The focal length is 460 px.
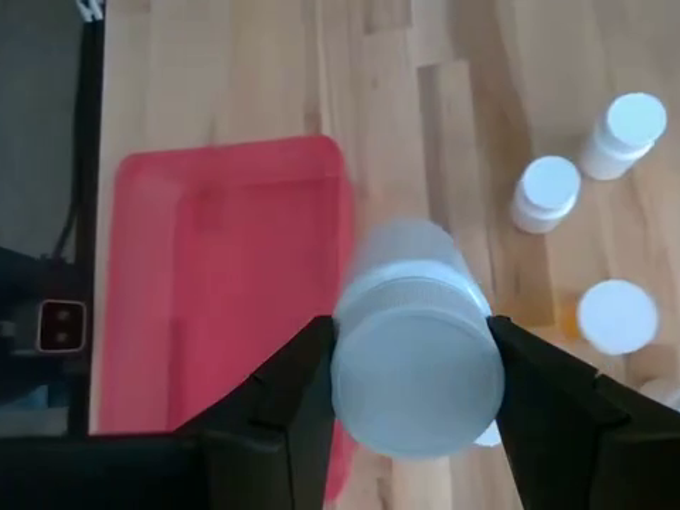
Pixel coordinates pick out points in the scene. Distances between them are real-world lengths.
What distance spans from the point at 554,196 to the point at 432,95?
0.514 feet

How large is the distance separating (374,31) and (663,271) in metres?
0.313

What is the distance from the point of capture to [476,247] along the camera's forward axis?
1.184ft

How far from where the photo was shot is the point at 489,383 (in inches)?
3.48

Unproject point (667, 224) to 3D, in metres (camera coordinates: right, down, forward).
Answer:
(0.247, -0.023, 0.326)

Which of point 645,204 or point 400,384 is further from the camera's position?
point 645,204

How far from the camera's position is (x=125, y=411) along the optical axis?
0.366 meters

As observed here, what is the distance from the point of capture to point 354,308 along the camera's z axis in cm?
9.7

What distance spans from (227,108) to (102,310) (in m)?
0.221

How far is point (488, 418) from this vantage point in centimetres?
9.1

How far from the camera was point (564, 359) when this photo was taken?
0.259 feet

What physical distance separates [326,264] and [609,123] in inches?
9.17

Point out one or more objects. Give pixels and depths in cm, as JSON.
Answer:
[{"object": "white pill bottle", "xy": [417, 360], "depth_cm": 8.8}]

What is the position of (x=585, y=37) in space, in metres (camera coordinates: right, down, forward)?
(0.204, -0.181, 0.364)

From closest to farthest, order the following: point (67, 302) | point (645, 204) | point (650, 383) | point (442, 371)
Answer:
point (442, 371) → point (650, 383) → point (645, 204) → point (67, 302)

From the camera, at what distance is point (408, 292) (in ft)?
0.305

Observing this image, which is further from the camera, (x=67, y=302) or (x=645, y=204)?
(x=67, y=302)

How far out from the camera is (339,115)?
41.0cm
